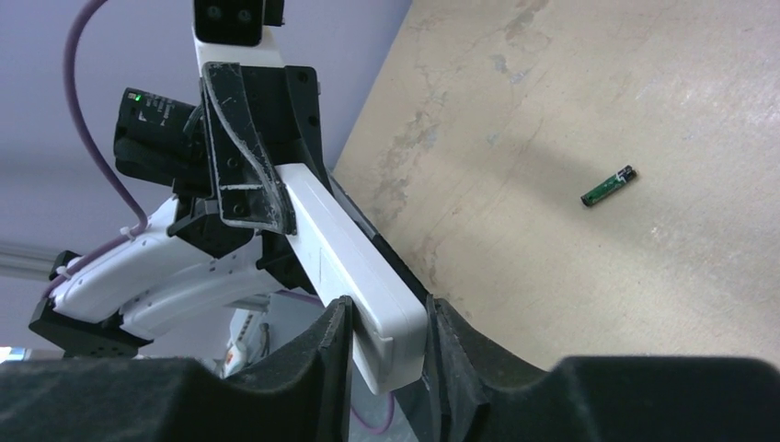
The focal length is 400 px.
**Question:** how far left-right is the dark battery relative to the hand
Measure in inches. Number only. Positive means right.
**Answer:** 6.7

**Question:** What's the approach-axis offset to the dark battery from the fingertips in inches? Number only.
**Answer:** 5.9

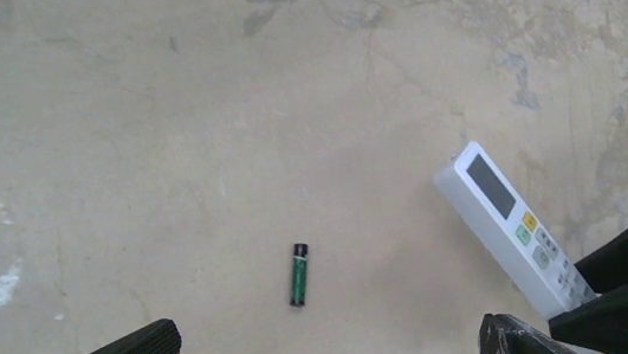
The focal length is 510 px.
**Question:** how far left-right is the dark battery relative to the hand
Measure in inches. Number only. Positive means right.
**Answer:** -1.3

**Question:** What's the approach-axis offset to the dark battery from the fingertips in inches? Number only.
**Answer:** 5.8

